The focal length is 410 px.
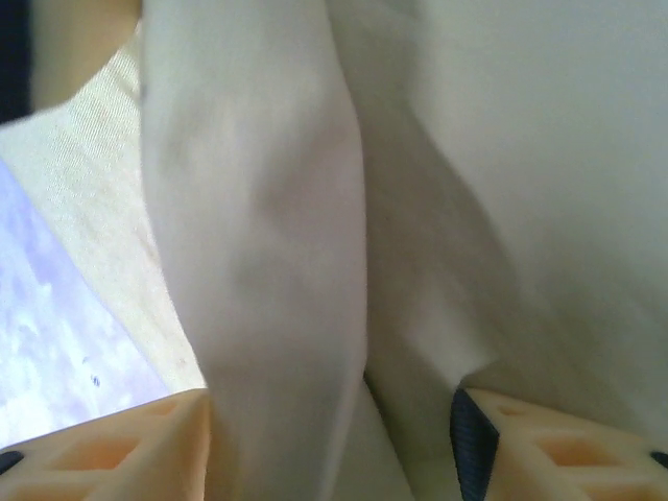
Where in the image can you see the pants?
(251, 209)

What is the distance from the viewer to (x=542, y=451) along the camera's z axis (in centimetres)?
6.6

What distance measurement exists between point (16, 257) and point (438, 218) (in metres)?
0.185

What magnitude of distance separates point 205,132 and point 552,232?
0.238ft

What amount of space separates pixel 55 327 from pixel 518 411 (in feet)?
0.612

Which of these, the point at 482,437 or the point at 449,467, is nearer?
the point at 482,437

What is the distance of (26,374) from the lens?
0.192m

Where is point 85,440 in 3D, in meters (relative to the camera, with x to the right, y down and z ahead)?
(-0.043, 0.032, 0.069)

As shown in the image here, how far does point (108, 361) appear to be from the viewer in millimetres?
172

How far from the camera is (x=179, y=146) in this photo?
88 mm

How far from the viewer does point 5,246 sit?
0.178 meters

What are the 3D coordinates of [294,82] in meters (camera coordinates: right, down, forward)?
(-0.008, -0.035, 0.083)

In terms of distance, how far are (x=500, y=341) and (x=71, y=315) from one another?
17.1 cm

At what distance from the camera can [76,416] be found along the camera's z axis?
187 millimetres

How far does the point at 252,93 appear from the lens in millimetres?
85

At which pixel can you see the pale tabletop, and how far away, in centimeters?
(52, 344), 18.2 centimeters

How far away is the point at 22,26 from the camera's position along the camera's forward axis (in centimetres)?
4.9

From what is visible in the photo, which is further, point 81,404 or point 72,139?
point 81,404

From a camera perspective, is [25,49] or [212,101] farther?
[212,101]
